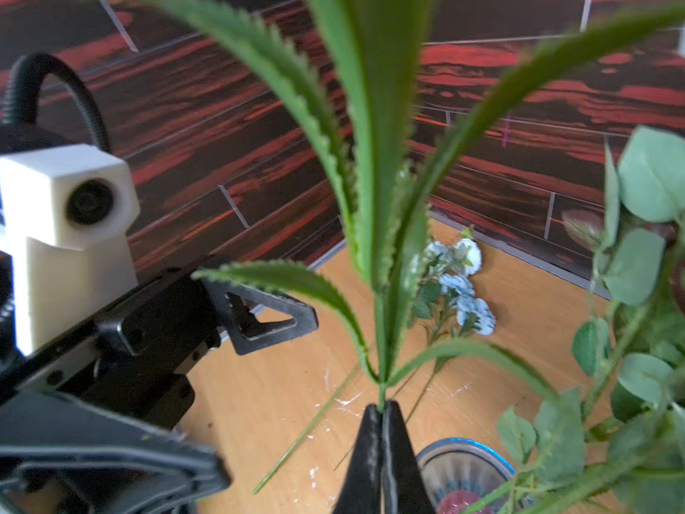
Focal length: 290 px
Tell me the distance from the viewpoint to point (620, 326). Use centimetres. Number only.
14.1

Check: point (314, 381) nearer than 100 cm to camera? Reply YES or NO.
YES

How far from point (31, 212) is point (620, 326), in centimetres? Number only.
27.0

